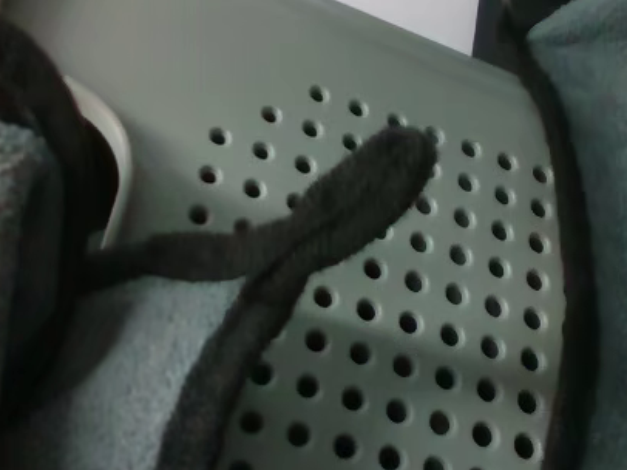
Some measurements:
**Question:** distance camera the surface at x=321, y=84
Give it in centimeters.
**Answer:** 20.9 cm.

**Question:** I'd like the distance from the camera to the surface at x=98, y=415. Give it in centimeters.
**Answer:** Looks like 13.7 cm.

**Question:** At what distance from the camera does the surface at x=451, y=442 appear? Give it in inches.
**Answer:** Roughly 7.2 in from the viewpoint.

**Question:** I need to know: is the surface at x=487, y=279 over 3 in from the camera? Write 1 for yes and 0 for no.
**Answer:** 1

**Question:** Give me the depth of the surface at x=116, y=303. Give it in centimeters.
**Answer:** Approximately 15.2 cm.

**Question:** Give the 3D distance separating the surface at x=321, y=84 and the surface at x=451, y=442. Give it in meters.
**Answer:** About 0.082 m apart.

